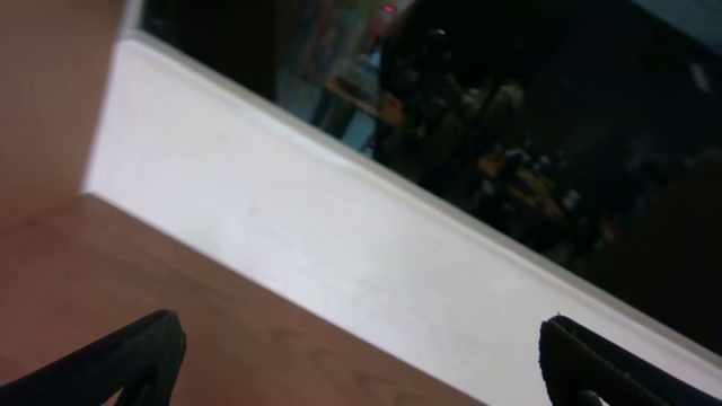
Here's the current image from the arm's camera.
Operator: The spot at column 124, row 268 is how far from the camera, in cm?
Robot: 71.1 cm
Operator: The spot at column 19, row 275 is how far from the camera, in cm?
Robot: 61.1 cm
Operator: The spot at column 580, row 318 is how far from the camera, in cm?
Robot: 74.5 cm
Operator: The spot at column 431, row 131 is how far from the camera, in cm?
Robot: 86.4 cm
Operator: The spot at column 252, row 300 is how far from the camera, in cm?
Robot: 79.6 cm
